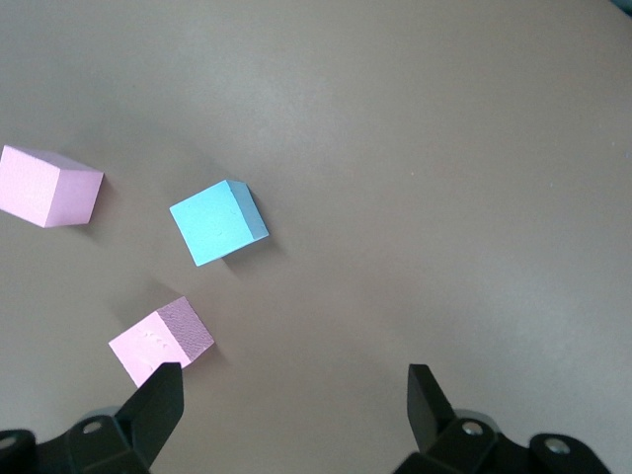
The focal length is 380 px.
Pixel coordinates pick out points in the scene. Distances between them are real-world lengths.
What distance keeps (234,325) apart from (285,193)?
15.3 cm

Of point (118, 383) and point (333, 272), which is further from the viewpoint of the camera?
point (118, 383)

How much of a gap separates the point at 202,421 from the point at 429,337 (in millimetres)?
267

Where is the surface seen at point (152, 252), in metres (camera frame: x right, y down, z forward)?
(-0.181, 0.012, 0.415)

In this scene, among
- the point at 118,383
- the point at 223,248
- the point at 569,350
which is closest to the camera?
the point at 223,248

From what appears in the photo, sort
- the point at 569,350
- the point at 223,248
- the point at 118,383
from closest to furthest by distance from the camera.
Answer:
the point at 223,248 < the point at 569,350 < the point at 118,383

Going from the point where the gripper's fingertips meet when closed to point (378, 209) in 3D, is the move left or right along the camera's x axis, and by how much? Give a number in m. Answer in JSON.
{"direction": "right", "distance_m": 0.070}

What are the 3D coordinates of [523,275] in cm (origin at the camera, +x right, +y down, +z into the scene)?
(20.1, 3.3, 37.4)

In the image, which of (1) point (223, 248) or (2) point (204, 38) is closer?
(1) point (223, 248)

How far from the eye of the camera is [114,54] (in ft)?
1.31

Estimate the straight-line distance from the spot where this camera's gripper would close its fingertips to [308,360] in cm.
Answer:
25.2

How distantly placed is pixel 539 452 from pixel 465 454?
0.02 meters

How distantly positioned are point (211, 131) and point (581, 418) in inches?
18.68

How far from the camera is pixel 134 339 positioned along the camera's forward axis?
0.36 metres

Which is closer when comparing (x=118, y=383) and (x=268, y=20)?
(x=268, y=20)

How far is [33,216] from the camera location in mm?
360

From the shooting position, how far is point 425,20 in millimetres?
362

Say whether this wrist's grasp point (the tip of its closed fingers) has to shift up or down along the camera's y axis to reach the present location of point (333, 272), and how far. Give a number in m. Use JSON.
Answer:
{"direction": "up", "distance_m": 0.031}

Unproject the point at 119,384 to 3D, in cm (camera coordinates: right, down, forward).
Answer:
(-22.8, 16.4, 43.5)

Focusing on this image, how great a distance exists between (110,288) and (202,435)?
19.6 cm

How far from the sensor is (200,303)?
415 mm

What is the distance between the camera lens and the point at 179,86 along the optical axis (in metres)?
0.39

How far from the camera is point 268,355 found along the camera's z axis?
41.2 cm

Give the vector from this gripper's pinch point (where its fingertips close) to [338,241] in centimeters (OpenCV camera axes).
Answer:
(3.0, -6.2, 22.7)

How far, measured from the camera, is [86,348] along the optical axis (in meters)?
0.43

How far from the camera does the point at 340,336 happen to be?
1.315ft

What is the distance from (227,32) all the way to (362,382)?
386 millimetres
